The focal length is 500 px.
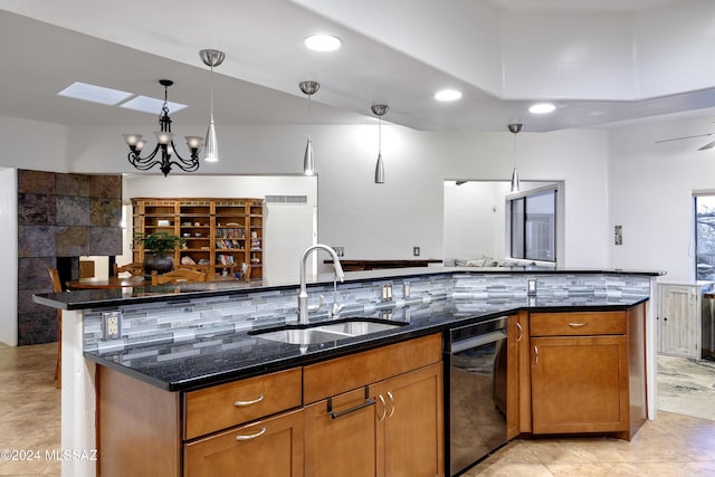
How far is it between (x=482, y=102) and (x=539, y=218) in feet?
15.5

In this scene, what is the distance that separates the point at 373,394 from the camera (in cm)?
209

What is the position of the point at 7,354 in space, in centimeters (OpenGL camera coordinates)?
(-387, -128, -551)

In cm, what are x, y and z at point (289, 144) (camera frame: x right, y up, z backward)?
(-79, 110, -583)

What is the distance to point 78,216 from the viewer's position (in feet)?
20.9

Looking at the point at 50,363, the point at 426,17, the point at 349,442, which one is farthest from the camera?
the point at 50,363

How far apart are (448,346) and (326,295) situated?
0.71 metres

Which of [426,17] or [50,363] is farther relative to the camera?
[50,363]

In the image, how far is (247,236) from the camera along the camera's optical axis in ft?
29.9

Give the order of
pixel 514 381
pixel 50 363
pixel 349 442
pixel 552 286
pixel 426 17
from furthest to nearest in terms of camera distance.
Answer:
pixel 50 363, pixel 552 286, pixel 514 381, pixel 426 17, pixel 349 442

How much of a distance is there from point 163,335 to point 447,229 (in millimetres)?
7544

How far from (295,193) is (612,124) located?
5591 millimetres

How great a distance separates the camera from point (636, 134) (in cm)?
587

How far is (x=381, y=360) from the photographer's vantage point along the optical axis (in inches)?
83.7

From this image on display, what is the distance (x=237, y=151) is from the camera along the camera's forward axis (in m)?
5.83

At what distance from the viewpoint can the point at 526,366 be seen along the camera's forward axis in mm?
3016

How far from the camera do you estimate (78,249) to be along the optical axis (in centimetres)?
637

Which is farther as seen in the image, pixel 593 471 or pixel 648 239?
pixel 648 239

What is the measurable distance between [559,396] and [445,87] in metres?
1.97

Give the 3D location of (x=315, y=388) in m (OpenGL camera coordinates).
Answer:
(-0.15, -0.55, -1.83)

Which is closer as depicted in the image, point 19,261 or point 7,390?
point 7,390

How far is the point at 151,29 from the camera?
2121mm

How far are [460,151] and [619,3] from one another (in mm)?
3037
